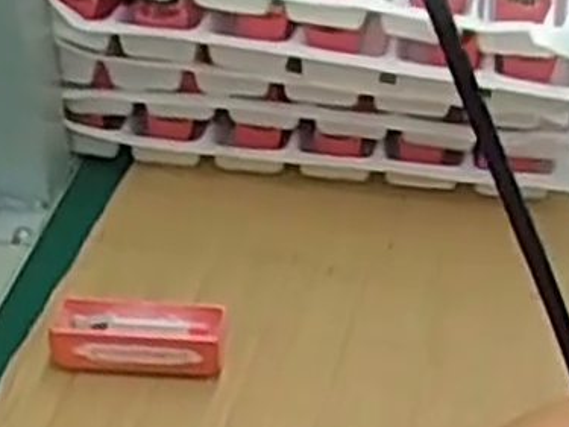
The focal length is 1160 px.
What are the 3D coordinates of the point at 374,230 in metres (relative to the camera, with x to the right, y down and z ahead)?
(0.049, 0.009, 0.631)

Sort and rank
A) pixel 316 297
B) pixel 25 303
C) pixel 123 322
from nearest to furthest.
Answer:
pixel 123 322
pixel 316 297
pixel 25 303

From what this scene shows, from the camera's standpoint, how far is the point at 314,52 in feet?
1.917

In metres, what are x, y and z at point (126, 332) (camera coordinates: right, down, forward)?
(-0.074, 0.055, 0.538)

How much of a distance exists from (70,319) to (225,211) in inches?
5.20

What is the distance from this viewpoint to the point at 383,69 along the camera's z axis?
0.589 metres

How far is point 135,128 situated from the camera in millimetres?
677

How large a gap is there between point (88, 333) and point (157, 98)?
0.172m

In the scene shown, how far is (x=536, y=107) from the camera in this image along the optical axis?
0.592m

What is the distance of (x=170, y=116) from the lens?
662mm

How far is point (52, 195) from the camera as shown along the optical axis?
65.1 cm

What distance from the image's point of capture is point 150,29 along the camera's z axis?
0.599 metres

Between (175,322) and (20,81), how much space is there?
17.7cm

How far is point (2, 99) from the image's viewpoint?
0.624m

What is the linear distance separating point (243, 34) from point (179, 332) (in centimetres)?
16.4

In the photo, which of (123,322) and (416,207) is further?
(416,207)

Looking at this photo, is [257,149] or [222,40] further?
[257,149]

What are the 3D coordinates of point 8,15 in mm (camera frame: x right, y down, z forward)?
(-144, -102, 603)

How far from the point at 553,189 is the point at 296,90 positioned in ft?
0.493

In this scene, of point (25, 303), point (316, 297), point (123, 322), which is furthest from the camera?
point (25, 303)

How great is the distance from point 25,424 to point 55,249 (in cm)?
21.5

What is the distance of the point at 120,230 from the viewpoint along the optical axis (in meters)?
0.624
